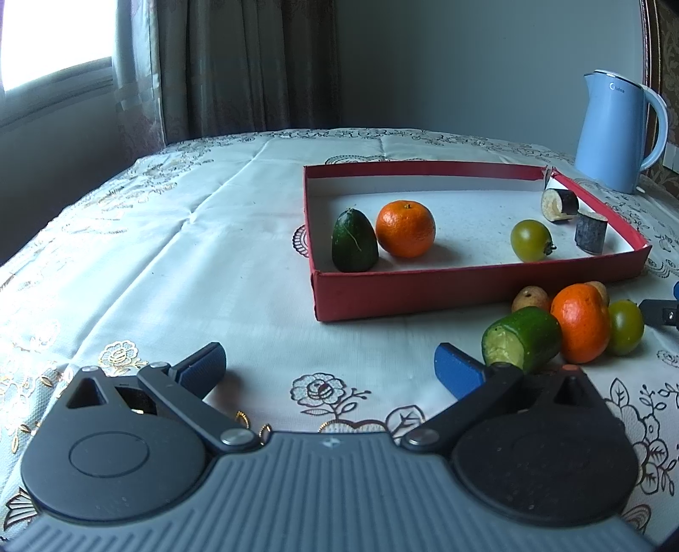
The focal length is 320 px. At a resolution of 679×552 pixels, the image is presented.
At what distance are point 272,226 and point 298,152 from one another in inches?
9.65

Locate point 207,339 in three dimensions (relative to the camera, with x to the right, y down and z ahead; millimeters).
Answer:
(-70, 39, 166)

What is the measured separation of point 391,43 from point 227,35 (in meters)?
0.674

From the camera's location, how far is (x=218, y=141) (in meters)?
0.580

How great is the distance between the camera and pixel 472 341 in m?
0.160

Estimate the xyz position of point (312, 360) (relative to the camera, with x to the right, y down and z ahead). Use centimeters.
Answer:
(-1.0, 4.5, 15.5)

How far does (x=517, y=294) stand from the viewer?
6.92 inches

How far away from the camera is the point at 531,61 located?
30.45 inches

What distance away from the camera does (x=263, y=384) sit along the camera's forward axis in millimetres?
143

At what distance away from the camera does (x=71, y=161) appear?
565mm

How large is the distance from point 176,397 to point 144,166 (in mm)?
579

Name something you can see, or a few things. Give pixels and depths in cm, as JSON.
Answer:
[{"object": "red tray", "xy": [423, 292], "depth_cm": 16.9}, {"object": "cucumber chunk", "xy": [523, 341], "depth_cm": 12.1}, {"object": "small brown fruit", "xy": [530, 299], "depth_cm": 15.5}, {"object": "tablecloth", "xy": [170, 255], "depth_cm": 23.9}, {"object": "green tomato", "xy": [530, 240], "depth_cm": 20.1}]

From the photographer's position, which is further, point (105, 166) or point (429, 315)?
point (105, 166)

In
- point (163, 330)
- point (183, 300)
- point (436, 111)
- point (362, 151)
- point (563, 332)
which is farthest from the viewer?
point (436, 111)

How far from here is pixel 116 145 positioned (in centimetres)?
66.0

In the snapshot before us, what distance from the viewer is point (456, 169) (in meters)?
0.321

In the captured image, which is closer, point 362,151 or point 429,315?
point 429,315

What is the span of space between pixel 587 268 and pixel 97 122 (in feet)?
3.221
